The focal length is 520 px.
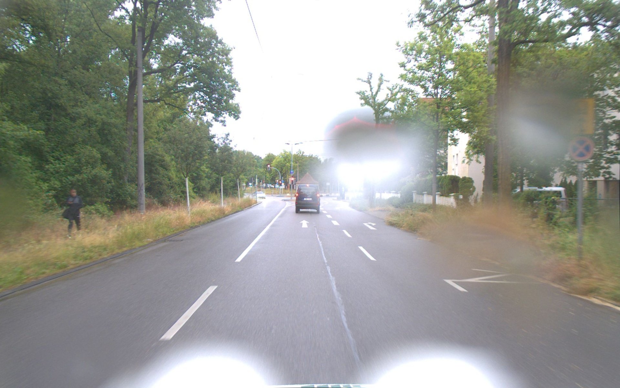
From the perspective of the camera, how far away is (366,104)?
141 feet

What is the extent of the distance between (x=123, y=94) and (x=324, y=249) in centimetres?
2826

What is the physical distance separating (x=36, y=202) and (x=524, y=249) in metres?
20.2

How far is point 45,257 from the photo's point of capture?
412 inches

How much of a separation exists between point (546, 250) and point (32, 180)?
2141 centimetres

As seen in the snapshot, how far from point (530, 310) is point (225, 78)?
100 feet

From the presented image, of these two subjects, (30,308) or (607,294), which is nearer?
(30,308)

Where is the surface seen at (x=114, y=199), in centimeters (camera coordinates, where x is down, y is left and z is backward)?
(47, 1233, -3204)

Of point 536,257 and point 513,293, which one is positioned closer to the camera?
point 513,293

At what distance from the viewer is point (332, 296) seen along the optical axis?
25.7 feet

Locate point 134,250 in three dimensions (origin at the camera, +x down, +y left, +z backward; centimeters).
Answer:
(158, 506, -1458)

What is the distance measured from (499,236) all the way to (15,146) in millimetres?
17314

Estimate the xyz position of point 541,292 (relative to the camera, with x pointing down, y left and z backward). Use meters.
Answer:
(1.63, -3.80, -8.77)

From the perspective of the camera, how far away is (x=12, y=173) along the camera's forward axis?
20197mm

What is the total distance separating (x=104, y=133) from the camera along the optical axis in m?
31.7

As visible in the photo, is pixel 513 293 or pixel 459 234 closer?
pixel 513 293

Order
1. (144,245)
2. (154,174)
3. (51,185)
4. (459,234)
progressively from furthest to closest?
(154,174) > (51,185) > (459,234) > (144,245)

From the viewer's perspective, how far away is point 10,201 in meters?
19.3

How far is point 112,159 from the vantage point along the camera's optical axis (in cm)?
3260

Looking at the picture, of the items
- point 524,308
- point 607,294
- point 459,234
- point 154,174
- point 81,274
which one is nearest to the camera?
point 524,308

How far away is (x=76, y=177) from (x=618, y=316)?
25.7 m

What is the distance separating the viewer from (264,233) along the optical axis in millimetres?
19658

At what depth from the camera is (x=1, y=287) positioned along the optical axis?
859 cm
